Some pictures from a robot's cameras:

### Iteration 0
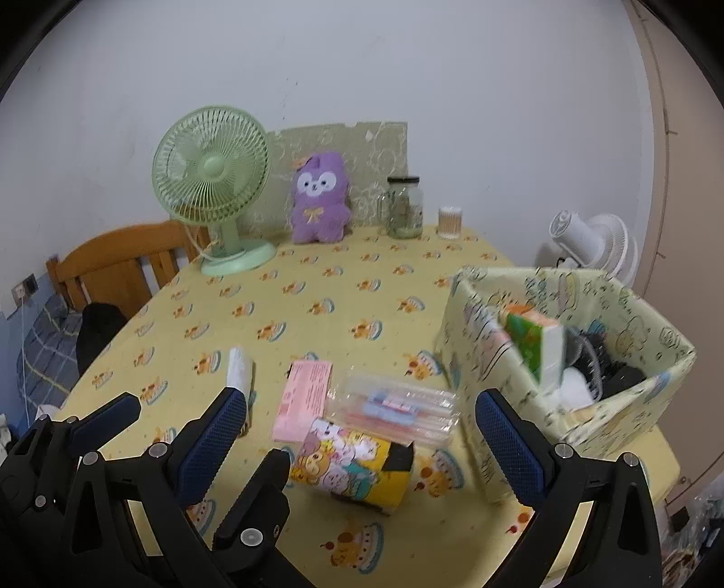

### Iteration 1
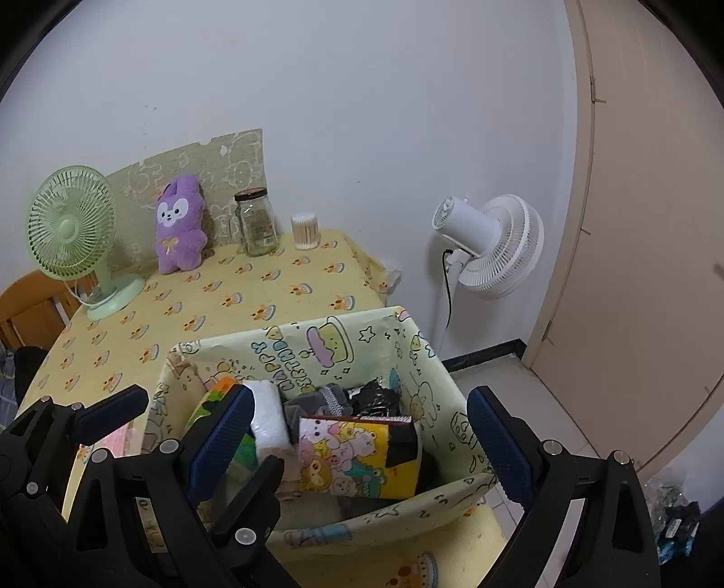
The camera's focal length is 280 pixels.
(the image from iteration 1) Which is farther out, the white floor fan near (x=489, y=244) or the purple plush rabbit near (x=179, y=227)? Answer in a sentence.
Of the white floor fan near (x=489, y=244) and the purple plush rabbit near (x=179, y=227), the more remote from the camera is the white floor fan.

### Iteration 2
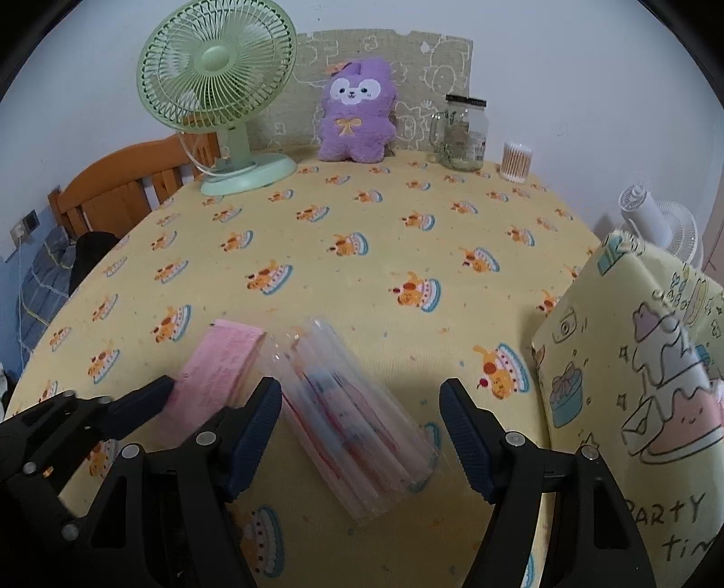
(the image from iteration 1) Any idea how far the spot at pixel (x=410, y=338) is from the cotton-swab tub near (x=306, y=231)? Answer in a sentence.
The Euclidean distance from the spot at pixel (x=410, y=338) to the cotton-swab tub near (x=306, y=231) measures 436 mm.
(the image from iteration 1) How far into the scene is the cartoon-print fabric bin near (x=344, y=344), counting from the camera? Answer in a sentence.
From the look of it, the cartoon-print fabric bin near (x=344, y=344) is 223 mm from the camera.
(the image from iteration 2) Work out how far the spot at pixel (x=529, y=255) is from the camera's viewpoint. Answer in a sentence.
The z-distance from the camera to the spot at pixel (x=529, y=255) is 240 mm.
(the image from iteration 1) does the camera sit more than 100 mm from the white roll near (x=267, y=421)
yes
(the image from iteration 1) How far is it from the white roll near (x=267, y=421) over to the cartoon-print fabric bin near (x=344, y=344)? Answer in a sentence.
The actual distance between the white roll near (x=267, y=421) and the cartoon-print fabric bin near (x=344, y=344) is close to 86 mm.
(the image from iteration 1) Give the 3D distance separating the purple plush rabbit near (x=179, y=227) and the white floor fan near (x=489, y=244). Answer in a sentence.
The segment joining the purple plush rabbit near (x=179, y=227) and the white floor fan near (x=489, y=244) has a length of 716 mm.
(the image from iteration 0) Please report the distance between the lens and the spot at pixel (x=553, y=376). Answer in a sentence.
The spot at pixel (x=553, y=376) sits 164 mm from the camera.
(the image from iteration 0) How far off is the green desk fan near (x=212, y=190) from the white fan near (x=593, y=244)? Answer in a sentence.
The Euclidean distance from the white fan near (x=593, y=244) to the green desk fan near (x=212, y=190) measures 882 mm.
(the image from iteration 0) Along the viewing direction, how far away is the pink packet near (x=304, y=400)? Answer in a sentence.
From the lens, the pink packet near (x=304, y=400) is about 225 mm away.
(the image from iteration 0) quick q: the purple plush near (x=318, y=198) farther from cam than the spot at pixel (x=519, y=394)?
yes
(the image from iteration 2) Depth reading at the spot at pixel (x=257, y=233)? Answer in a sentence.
From the lens, the spot at pixel (x=257, y=233) is about 269 mm away.
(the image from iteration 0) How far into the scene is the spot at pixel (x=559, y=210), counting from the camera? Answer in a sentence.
The distance from the camera to the spot at pixel (x=559, y=210) is 675 mm.
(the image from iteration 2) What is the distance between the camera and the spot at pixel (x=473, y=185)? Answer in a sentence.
Relative to the camera, the spot at pixel (x=473, y=185) sits at a depth of 373 mm.
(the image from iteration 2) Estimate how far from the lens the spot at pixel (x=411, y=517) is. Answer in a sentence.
The spot at pixel (x=411, y=517) is at a depth of 99 mm.
